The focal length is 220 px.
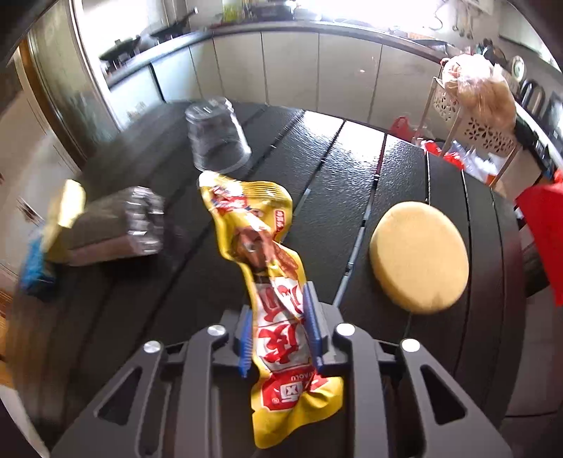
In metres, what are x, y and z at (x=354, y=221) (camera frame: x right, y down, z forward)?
(0.061, -0.011, 0.175)

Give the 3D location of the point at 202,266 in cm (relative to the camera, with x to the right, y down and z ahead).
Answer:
(-6.1, 2.5, 16.0)

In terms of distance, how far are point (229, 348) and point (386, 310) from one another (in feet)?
0.37

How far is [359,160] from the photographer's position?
0.21 meters

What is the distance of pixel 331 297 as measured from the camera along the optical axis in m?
0.14

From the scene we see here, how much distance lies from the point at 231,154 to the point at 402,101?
1438 millimetres

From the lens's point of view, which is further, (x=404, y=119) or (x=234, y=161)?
(x=404, y=119)

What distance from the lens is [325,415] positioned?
0.258 feet

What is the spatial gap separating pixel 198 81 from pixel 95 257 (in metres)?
1.60

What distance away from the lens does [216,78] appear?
1.35 metres

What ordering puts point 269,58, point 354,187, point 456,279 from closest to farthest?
point 456,279, point 354,187, point 269,58

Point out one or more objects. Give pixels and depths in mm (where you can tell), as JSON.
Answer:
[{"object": "upturned clear cup", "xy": [218, 139]}, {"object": "round yellow sponge", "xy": [420, 259], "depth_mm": 131}, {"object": "black slatted table", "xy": [316, 183], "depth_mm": 198}, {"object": "foil-wrapped roll", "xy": [123, 225], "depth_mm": 129}]

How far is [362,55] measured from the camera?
0.93 meters

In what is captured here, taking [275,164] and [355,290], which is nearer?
[355,290]

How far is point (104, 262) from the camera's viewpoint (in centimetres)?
16.3

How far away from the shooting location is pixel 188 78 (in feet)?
3.60

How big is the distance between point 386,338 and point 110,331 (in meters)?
0.22

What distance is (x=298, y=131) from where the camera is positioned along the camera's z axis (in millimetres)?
244
